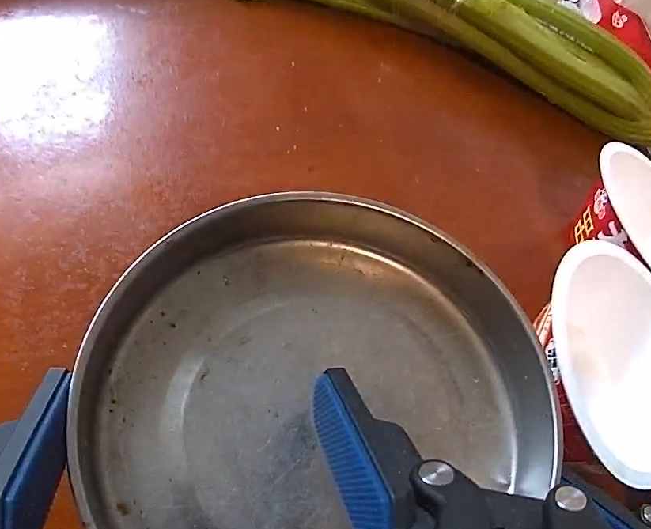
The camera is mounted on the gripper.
(1) Which one's nearer, the spot at [54, 169] or the spot at [440, 40]?
Solution: spot at [54, 169]
(2) How much distance separates the camera from the spot at [338, 514] (mm)?
Solution: 127
(3) How far would I have to move to get from the spot at [581, 465] to the spot at [338, 514] in a straight line (mm)?
Solution: 109
(4) Say whether the spot at [323, 405] sits closer to the lens than the spot at [290, 104] does. Reply YES or NO.
Solution: YES
(5) Between the spot at [188, 288] and the spot at [581, 465], which is nearer the lens?
Solution: spot at [188, 288]
(6) So how far is the spot at [440, 40] from the spot at [323, 405] (mm)?
Solution: 321
